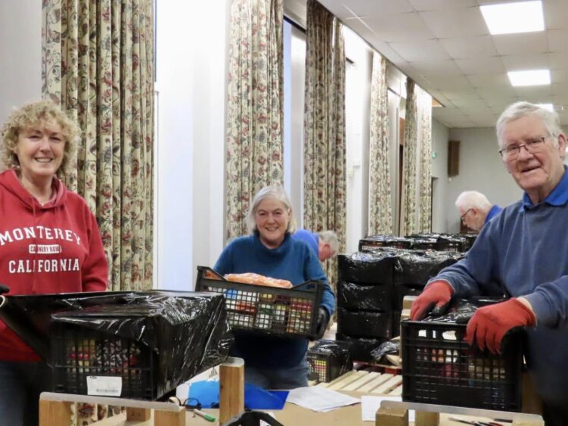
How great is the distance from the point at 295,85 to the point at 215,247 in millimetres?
2214

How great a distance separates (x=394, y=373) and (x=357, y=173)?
4.94 meters

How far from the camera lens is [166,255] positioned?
4.58 m

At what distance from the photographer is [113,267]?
324 cm

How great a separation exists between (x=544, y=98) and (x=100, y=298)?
1043cm

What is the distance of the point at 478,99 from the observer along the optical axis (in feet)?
35.0

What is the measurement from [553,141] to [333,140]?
194 inches

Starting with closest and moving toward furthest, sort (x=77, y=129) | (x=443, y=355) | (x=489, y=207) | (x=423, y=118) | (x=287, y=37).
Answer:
(x=443, y=355) → (x=77, y=129) → (x=489, y=207) → (x=287, y=37) → (x=423, y=118)

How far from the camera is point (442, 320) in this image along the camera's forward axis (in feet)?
4.79

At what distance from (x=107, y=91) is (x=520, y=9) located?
438 cm

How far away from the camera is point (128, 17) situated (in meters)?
3.25

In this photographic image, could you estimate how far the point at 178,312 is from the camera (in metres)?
1.42

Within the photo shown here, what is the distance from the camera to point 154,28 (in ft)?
13.1

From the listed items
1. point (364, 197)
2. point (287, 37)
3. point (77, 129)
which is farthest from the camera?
point (364, 197)

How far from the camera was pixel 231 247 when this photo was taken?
2.65 meters

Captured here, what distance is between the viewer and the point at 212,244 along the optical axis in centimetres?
468

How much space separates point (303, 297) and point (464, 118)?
11748mm

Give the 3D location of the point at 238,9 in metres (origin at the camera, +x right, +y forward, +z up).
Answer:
(-0.34, 4.61, 1.53)

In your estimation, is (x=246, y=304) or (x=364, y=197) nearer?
(x=246, y=304)

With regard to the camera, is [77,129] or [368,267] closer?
[77,129]

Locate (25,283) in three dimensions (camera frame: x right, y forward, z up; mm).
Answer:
(-766, 1829, -208)

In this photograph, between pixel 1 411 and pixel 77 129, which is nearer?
pixel 1 411

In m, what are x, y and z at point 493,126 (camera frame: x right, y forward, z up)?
(4.81, 13.87, 1.98)
